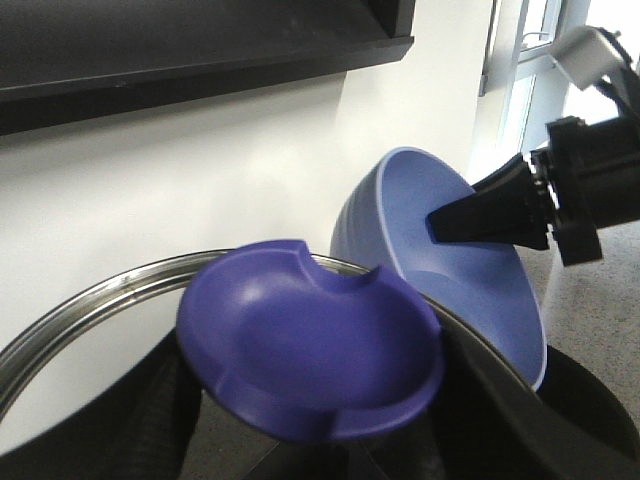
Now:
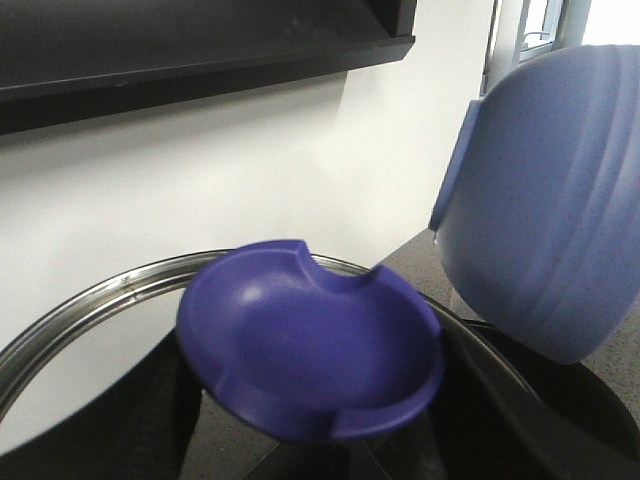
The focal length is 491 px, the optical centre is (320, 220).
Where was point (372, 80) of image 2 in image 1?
[371, 80]
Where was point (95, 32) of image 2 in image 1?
[95, 33]
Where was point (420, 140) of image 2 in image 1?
[419, 140]
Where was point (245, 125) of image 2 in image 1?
[244, 125]
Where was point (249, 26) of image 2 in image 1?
[248, 27]
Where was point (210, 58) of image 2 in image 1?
[209, 58]
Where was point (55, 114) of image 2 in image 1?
[55, 114]
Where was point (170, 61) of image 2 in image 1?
[169, 62]
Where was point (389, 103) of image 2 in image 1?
[388, 103]
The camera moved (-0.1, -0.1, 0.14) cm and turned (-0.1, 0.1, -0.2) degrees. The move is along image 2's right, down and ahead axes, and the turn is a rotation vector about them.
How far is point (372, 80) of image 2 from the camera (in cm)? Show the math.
Same point in image 1: (371, 80)
Lens distortion: small
With the camera's turn undone = (371, 80) rotated by (0.1, -0.1, 0.2) degrees = (371, 79)
Shift in x = 371 - 372 = -1 px, too small to triangulate
Estimated depth ≈ 56.5 cm
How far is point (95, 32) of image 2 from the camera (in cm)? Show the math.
Same point in image 1: (95, 33)
Lens distortion: small
With the camera's turn undone = (95, 33) rotated by (0.1, -0.1, 0.2) degrees = (94, 31)
Shift in x = 94 - 95 = -1 px, too small to triangulate
Estimated depth ≈ 25.8 cm
